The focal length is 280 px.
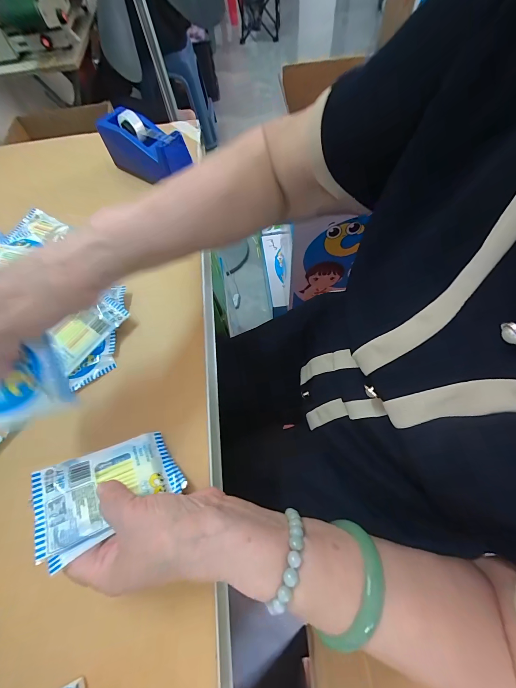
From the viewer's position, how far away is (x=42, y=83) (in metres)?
1.181

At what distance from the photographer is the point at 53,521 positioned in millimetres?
212

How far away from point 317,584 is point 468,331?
193 mm

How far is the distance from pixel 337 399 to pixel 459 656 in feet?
0.673

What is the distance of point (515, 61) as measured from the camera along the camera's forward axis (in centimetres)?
14.2

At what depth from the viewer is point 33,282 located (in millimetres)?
178

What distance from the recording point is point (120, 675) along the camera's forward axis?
0.210 meters

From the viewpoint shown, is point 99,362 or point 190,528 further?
point 99,362

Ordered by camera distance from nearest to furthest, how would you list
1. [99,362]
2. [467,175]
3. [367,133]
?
[467,175]
[367,133]
[99,362]

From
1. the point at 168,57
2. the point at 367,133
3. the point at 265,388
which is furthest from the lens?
the point at 168,57

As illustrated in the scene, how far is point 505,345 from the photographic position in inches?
6.62

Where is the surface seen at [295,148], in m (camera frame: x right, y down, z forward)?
(0.037, -0.197, 0.280)

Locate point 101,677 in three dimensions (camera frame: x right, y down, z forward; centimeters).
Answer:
(-11.7, 24.9, 20.9)

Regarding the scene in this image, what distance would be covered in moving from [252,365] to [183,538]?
357 millimetres

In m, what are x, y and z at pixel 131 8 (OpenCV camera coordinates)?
(-0.268, -0.709, 0.589)

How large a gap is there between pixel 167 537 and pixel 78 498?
0.098m

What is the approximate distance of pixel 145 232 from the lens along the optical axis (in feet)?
0.762

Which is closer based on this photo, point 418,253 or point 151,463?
point 418,253

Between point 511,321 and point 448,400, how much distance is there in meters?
0.067

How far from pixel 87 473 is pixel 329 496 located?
1.078ft

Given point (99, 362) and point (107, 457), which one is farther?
point (99, 362)

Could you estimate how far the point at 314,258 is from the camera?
1.968 ft

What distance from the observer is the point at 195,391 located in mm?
339
